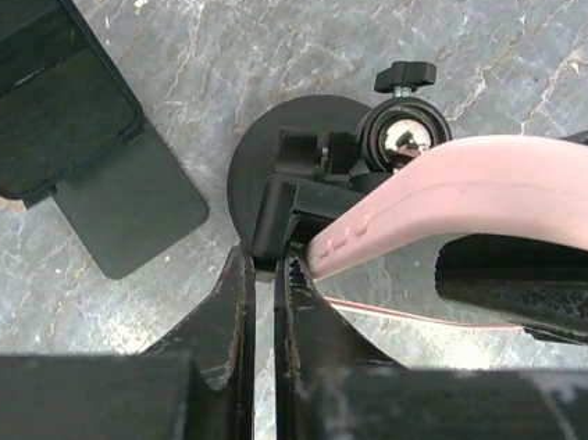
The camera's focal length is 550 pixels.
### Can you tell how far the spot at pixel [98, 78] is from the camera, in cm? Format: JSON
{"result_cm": 21.6}

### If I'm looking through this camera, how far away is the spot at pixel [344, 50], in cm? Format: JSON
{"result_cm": 33.3}

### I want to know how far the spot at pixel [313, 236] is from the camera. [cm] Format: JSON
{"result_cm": 13.6}

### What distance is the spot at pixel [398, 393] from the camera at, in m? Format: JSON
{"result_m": 0.037}

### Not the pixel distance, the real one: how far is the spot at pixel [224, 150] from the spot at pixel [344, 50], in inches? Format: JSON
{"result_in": 3.8}

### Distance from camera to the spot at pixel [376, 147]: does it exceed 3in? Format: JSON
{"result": true}

